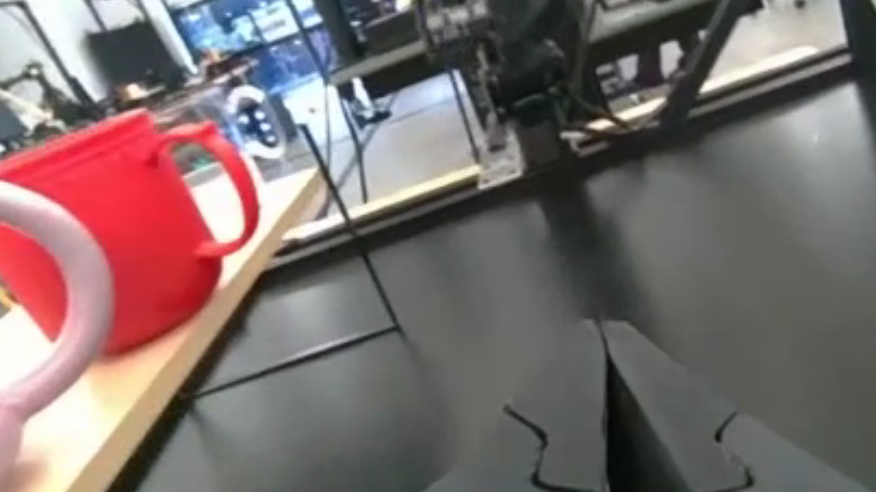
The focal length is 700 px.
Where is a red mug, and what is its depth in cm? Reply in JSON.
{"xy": [105, 172], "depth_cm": 28.9}
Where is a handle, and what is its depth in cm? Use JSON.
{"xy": [200, 133], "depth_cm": 29.9}
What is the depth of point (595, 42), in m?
1.15
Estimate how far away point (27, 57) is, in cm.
459.2
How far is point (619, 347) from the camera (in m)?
0.09
